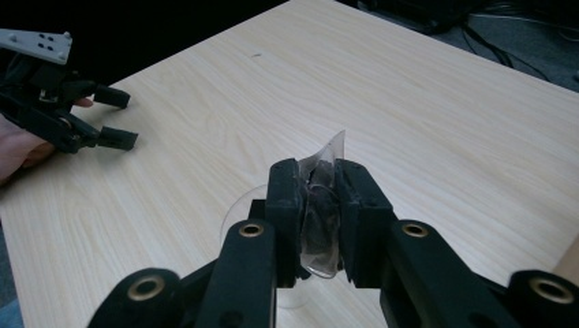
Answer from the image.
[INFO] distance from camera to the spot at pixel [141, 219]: 31 cm
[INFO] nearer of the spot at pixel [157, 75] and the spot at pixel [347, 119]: the spot at pixel [347, 119]
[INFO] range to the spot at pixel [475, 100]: 37 cm
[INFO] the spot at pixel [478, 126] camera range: 34 cm
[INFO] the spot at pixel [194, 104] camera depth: 41 cm
